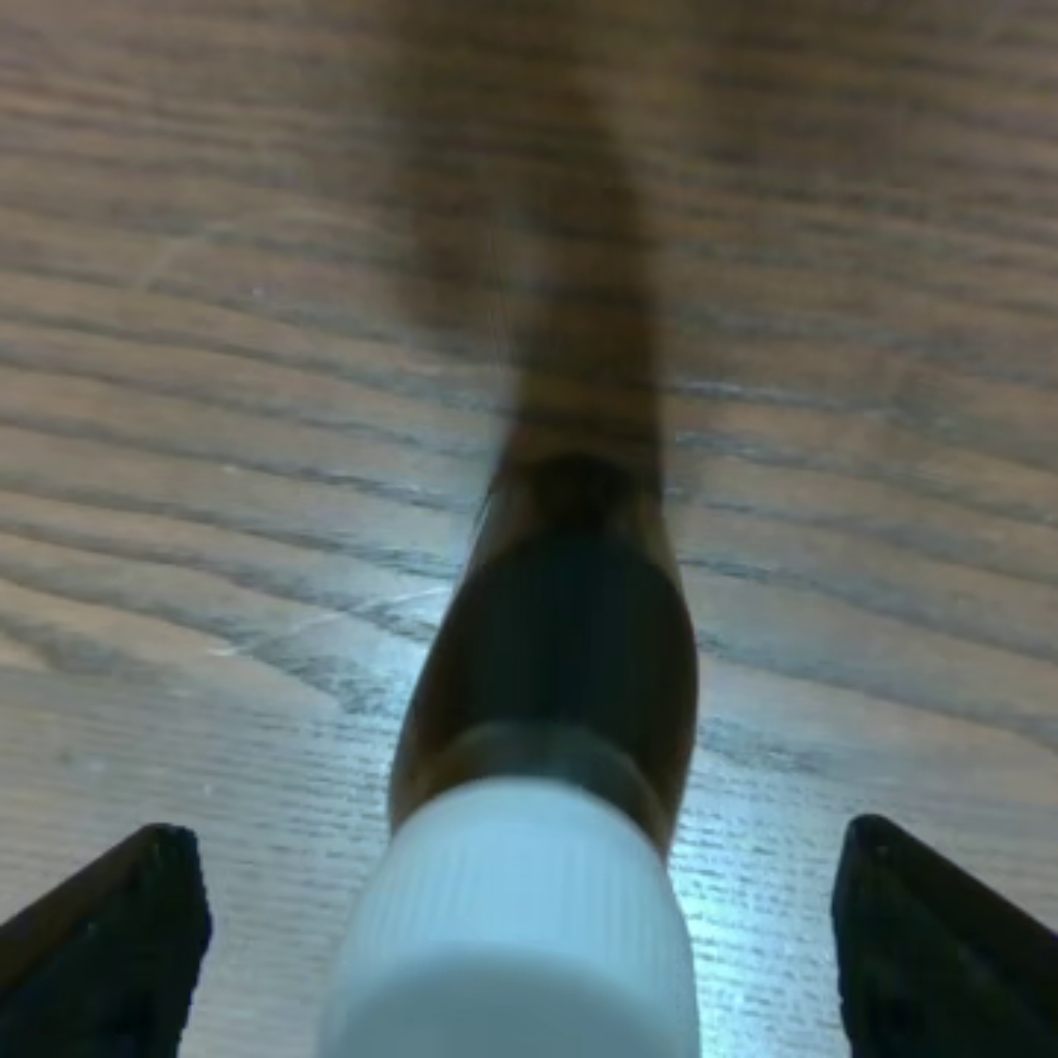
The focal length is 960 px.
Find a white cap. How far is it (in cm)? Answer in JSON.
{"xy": [518, 941], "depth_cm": 6.7}
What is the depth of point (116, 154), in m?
0.163
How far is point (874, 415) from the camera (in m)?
0.163
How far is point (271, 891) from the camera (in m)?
0.205
